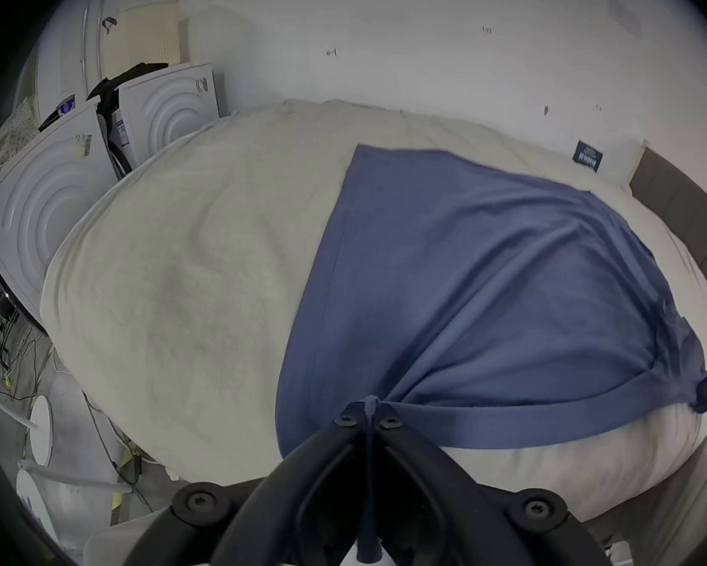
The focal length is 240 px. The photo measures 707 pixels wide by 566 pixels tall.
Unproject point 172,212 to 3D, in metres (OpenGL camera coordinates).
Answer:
(-0.265, 0.105, -0.282)

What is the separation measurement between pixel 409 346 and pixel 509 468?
113mm

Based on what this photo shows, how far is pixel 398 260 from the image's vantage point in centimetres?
20.9

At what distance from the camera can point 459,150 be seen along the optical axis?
17.05 inches

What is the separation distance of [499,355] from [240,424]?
0.600 feet

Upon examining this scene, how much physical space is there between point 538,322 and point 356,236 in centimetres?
18.6

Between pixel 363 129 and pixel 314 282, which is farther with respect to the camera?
pixel 363 129

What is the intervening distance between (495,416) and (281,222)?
257 mm

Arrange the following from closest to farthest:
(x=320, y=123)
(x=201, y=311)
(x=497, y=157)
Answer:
(x=201, y=311), (x=497, y=157), (x=320, y=123)

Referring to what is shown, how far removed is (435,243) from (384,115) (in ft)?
2.282

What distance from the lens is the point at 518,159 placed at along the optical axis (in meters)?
0.467

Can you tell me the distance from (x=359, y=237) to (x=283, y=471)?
0.666ft

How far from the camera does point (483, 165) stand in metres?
0.383

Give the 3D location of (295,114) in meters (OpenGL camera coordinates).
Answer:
(-0.201, 0.557, -0.671)

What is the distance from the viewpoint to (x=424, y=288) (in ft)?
0.620

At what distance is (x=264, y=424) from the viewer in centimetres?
12.5

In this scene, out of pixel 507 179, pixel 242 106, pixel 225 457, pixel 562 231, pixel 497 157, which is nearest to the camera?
pixel 225 457

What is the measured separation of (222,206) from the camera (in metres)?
0.277

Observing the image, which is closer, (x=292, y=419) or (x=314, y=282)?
(x=292, y=419)

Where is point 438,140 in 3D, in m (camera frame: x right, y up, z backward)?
(0.191, 0.338, -0.480)

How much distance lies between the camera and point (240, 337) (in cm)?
16.2

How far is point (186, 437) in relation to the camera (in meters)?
0.114

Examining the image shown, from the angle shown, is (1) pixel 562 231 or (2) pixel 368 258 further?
(1) pixel 562 231
